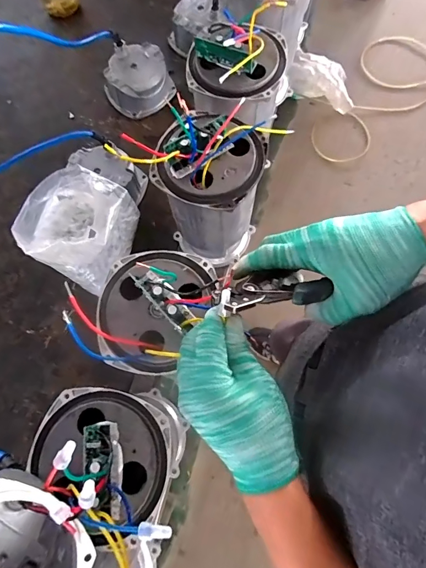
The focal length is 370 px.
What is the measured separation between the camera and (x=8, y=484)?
0.261 meters

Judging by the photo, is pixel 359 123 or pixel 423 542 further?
pixel 359 123

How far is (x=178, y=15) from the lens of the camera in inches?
29.18

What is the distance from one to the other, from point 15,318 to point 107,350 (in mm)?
341

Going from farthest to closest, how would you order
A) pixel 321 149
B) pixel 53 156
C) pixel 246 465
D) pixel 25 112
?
pixel 321 149, pixel 25 112, pixel 53 156, pixel 246 465

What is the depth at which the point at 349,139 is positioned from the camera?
66.43 inches

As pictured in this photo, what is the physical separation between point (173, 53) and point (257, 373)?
787 mm

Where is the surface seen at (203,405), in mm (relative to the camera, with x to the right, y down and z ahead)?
(-9, 94, 287)

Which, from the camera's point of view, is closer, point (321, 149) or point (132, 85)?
point (132, 85)

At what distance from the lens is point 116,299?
0.392 m

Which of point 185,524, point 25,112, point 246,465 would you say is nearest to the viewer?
point 246,465

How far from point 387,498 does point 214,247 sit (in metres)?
0.405

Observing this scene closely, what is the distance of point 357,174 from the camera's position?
1668mm

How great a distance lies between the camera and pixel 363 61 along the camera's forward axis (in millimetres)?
1789

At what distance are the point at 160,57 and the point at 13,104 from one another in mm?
348

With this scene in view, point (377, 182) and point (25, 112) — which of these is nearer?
point (25, 112)

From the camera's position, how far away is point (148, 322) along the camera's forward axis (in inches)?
15.23

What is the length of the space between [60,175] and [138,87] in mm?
273

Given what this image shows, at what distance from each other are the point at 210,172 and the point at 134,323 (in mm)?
201

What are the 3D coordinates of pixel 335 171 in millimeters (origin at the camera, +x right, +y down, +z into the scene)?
(547, -513, 1662)

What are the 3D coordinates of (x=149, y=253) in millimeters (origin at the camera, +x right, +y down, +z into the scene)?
(-72, -35, 408)

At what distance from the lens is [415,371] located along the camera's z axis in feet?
0.868

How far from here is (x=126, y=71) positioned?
693 mm
